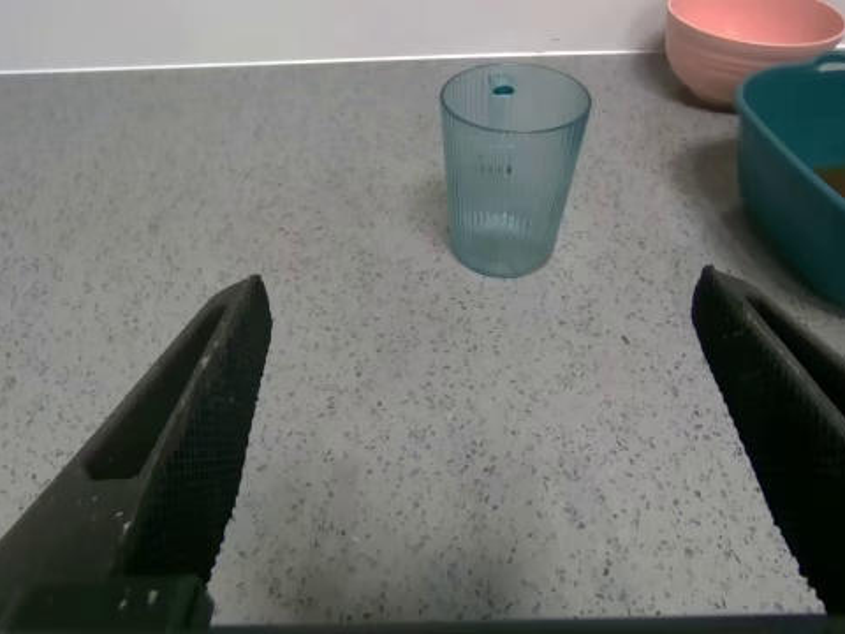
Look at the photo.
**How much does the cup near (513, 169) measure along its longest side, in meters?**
0.132 m.

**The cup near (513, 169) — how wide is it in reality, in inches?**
2.9 in.

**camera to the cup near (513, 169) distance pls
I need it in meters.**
0.307 m.

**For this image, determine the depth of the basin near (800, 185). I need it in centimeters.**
31.9 cm.

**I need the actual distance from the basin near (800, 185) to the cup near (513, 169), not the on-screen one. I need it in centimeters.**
16.5 cm.

